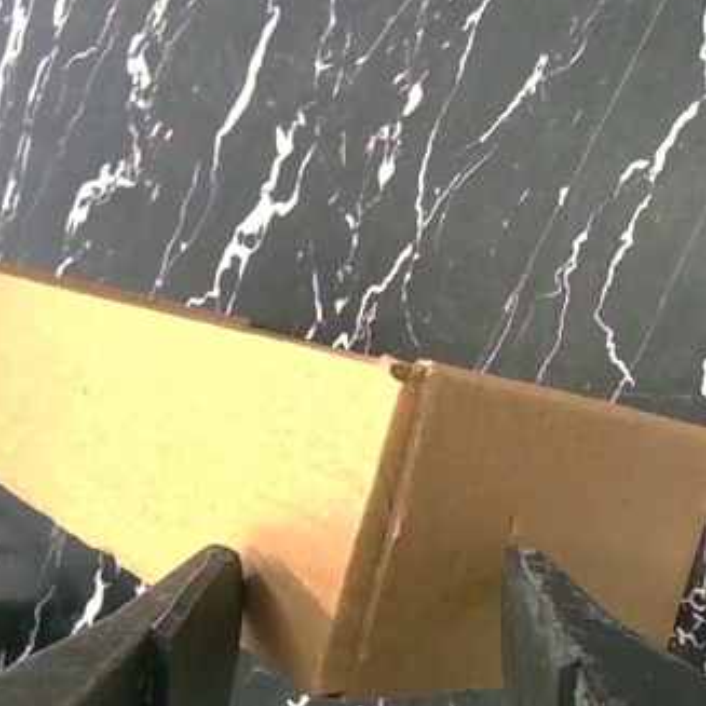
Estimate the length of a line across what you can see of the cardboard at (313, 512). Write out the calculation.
Physical size ≈ 5.0 cm
Opposite edges: (278, 667), (349, 355)
Size in pixels = √((349 - 278)² + (667 - 355)²) = 320 px
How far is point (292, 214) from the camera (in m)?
0.31
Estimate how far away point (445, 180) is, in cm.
26.3
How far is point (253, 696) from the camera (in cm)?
29.9
